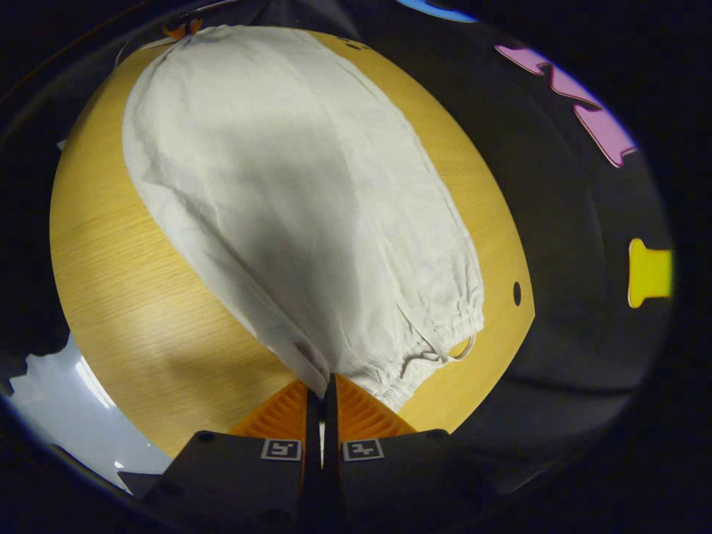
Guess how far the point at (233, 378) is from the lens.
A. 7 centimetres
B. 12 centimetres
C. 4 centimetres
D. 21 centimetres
B
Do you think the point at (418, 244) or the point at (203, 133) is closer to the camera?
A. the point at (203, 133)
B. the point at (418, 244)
A
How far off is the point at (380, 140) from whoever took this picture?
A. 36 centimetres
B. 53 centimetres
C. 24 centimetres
C
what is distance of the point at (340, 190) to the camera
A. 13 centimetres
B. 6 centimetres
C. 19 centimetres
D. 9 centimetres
C
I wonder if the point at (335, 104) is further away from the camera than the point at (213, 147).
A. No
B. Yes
B
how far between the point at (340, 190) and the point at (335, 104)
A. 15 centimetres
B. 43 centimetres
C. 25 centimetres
A
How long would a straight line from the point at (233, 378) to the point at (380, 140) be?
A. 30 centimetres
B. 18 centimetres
A
